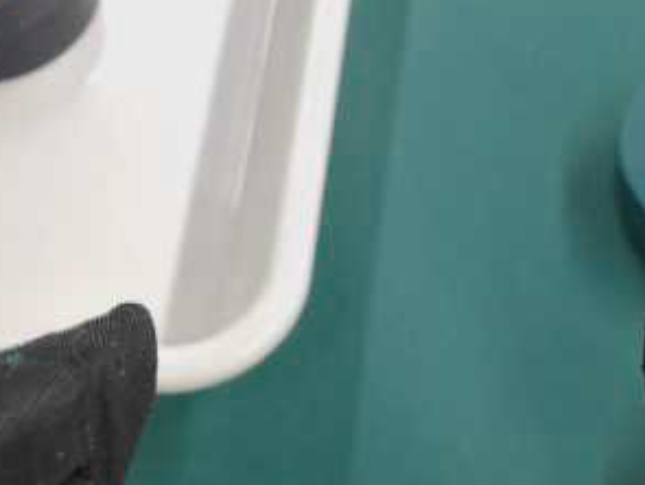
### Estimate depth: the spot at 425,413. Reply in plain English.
The depth is 350 mm.

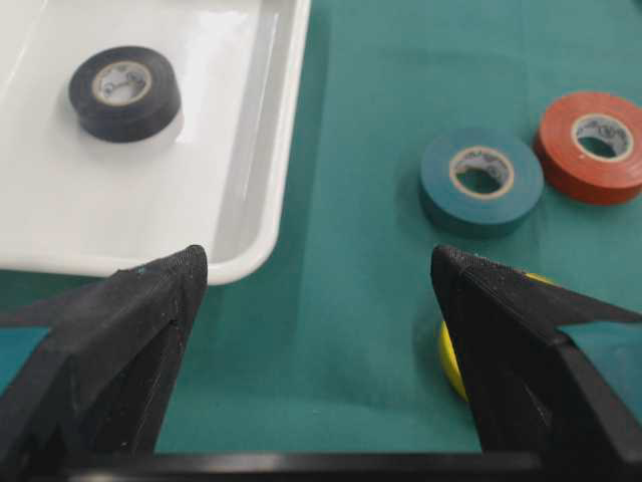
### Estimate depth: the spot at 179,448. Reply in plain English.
The depth is 309 mm.

